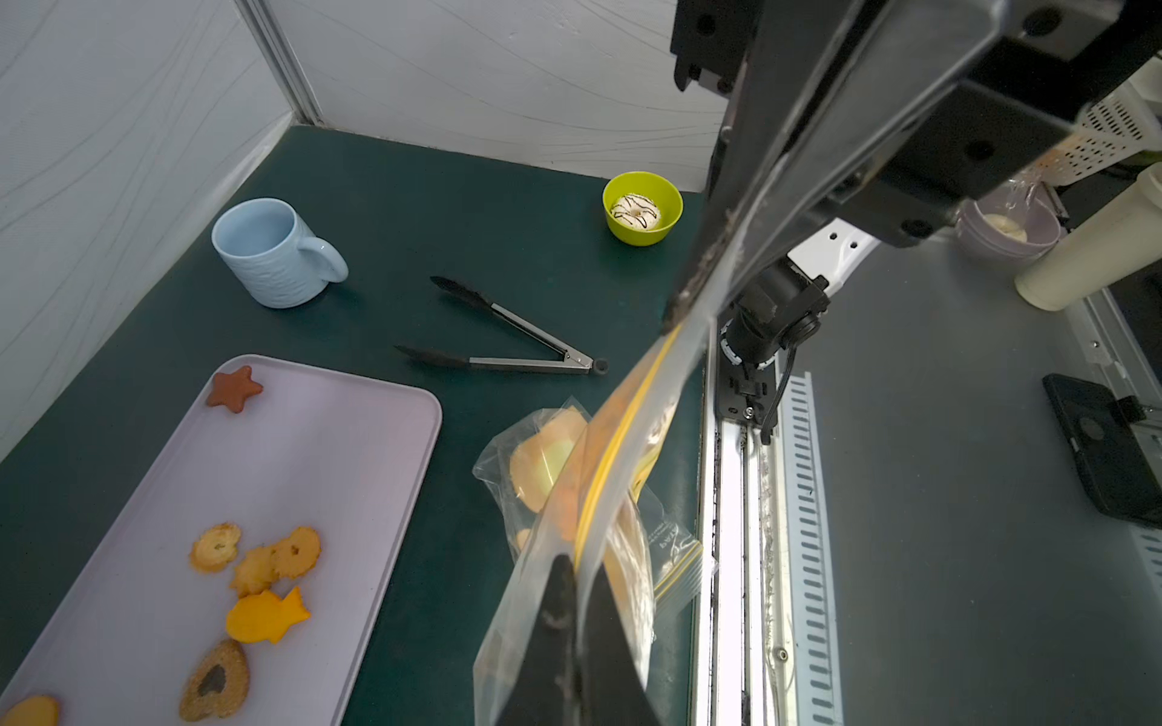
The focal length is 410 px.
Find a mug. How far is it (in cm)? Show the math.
Position in the image: (280, 261)
Edge pixels: (241, 280), (308, 227)
Size in pixels = √((308 - 241)² + (280 - 227)²) = 85 px
Physical size ≈ 9.4 cm
Depth = focal length × physical size / size in pixels = 410 × 9.4 / 85 = 45.3 cm
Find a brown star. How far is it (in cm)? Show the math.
Position in the image: (232, 389)
Edge pixels: (212, 381), (257, 393)
Size in pixels = √((257 - 212)² + (393 - 381)²) = 47 px
Physical size ≈ 5.0 cm
Depth = focal length × physical size / size in pixels = 410 × 5.0 / 47 = 43.6 cm
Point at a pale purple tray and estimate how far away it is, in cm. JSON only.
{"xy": [316, 460], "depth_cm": 43.0}
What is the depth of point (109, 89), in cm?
46.1
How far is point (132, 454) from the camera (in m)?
0.426
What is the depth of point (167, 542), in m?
0.388
